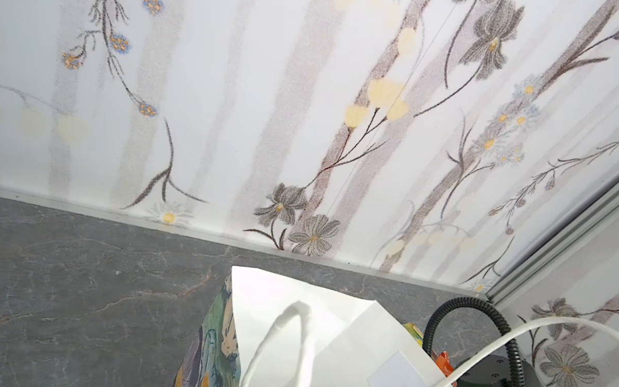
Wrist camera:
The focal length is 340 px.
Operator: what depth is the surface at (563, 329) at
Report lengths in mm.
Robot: about 837 millimetres
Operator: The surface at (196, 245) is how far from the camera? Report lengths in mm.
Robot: about 561 millimetres
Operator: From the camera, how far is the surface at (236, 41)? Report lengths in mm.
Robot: about 465 millimetres
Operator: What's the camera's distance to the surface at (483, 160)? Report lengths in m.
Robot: about 0.71 metres
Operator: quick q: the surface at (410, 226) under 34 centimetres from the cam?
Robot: no
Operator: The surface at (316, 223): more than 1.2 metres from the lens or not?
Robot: no
